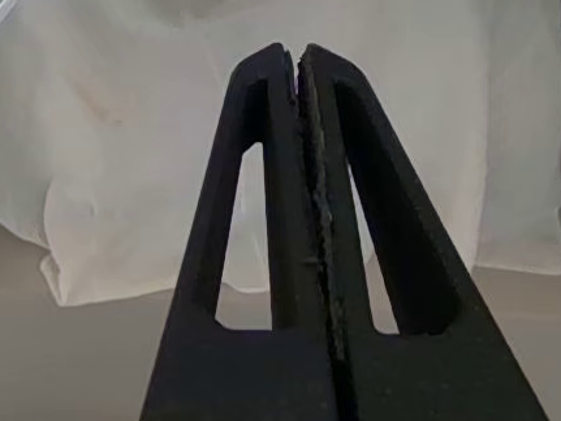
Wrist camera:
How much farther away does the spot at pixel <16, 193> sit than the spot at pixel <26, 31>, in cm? 14.1
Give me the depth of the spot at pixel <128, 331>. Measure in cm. 83.7
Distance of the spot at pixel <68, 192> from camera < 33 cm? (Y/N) N.
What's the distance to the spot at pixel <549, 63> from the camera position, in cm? 66.8
